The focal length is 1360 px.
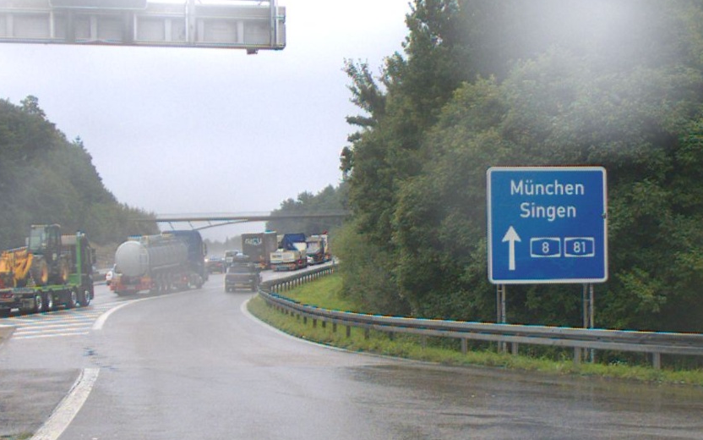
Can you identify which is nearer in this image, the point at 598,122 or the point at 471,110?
the point at 598,122

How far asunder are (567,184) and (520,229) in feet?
4.35

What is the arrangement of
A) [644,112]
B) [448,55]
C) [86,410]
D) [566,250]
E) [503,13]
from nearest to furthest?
1. [86,410]
2. [566,250]
3. [644,112]
4. [503,13]
5. [448,55]

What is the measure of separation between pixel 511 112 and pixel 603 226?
5.99 m

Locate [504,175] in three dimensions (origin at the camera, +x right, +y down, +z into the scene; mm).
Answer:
(3162, -867, 28041)

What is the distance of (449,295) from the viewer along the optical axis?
3489cm

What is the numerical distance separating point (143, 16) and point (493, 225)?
811cm

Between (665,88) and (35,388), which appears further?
(665,88)

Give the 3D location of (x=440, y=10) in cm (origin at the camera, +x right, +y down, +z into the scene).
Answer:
(292, -654, 4496)

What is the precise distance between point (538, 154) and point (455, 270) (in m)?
3.53

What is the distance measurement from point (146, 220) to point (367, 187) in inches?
1183

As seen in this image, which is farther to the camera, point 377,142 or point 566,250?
point 377,142

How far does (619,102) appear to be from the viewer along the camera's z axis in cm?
3262

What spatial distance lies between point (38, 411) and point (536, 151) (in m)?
19.1

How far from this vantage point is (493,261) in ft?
91.8

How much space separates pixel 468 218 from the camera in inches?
1347

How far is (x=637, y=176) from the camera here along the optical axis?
3206cm

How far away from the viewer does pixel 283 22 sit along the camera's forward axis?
85.7ft

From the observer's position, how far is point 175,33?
84.7ft

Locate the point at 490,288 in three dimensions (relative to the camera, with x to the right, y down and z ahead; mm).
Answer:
(3408, 1598, 33392)

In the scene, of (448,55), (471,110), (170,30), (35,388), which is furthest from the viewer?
(448,55)

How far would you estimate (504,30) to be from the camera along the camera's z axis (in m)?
40.7

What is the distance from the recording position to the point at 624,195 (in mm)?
31808
